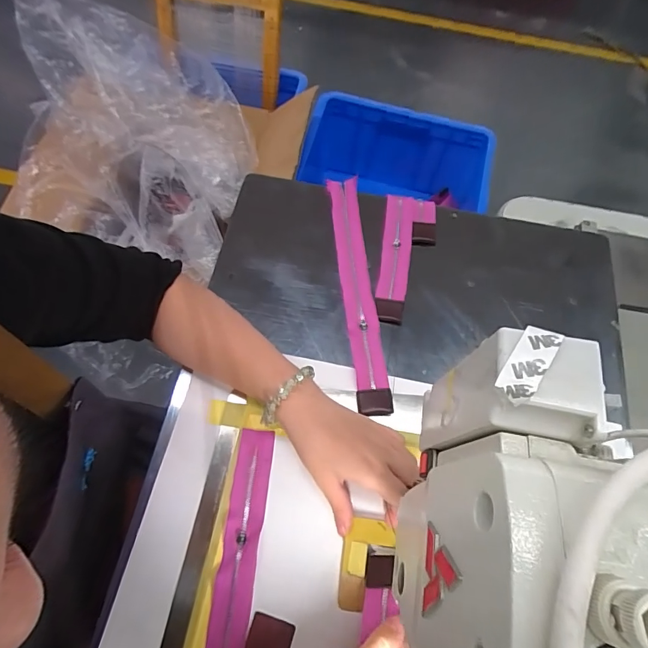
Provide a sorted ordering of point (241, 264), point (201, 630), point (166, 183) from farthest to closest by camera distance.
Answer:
1. point (166, 183)
2. point (241, 264)
3. point (201, 630)

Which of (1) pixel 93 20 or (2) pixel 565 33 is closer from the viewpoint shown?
(1) pixel 93 20

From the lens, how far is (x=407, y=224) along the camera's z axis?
500 mm

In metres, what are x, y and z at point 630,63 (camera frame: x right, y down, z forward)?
(1.400, -1.191, 1.889)

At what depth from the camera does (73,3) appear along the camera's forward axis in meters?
0.75

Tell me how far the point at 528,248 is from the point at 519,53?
78.02 inches

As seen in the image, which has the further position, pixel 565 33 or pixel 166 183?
pixel 565 33

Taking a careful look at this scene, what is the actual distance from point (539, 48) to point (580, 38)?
201mm

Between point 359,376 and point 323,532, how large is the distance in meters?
0.15

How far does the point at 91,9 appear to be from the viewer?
0.75 m

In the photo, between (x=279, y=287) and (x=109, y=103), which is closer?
(x=279, y=287)

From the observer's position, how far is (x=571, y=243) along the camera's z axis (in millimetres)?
510

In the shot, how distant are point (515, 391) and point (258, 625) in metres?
0.31

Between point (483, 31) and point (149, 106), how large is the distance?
1897mm

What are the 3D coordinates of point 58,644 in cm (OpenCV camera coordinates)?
(-26.8, 32.4, 41.7)

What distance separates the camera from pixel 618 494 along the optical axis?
0.14 meters

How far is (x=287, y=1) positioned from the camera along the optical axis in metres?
1.88

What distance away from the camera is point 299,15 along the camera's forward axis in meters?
1.91

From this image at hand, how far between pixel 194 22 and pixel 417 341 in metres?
0.86

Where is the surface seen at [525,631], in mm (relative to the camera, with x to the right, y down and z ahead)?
(64, 98, 132)

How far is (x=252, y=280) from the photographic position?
472 mm

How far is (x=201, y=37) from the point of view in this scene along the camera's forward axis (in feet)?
2.92

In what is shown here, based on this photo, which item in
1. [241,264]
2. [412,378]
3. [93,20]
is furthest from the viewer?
[93,20]
